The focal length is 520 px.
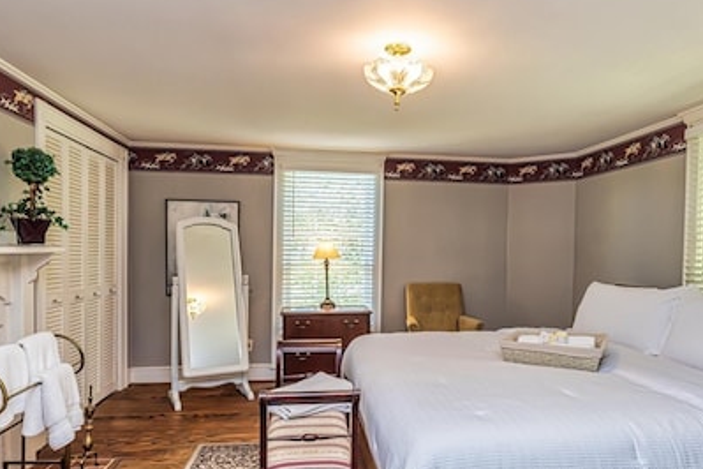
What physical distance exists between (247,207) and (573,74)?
135 inches

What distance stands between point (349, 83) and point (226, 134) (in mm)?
1933

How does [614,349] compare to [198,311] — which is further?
[198,311]

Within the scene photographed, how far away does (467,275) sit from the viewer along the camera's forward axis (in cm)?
544

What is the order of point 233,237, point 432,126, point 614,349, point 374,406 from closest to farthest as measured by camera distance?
point 374,406, point 614,349, point 432,126, point 233,237

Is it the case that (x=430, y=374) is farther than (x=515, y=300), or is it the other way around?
(x=515, y=300)

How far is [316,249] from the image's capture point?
205 inches

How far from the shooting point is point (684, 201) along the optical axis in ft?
11.6

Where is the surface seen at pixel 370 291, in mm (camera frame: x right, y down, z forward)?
(217, 604, 5390)

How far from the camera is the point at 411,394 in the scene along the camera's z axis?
7.03 ft

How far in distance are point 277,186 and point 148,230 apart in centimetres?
130

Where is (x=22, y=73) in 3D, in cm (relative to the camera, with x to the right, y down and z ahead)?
(-189, -92, 329)

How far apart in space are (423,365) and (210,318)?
2709mm

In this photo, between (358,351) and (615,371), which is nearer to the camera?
(615,371)

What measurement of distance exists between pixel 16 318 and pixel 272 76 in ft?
6.68

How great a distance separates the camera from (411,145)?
491 centimetres

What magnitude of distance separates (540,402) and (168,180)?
14.2 ft

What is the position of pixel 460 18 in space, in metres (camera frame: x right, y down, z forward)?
(0.46, -0.90, 2.19)

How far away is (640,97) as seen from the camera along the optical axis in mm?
3187

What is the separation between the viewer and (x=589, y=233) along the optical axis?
15.8 feet

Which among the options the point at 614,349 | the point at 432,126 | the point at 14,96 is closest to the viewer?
the point at 614,349

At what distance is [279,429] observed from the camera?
2.36 meters

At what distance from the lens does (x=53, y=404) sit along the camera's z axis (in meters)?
2.57
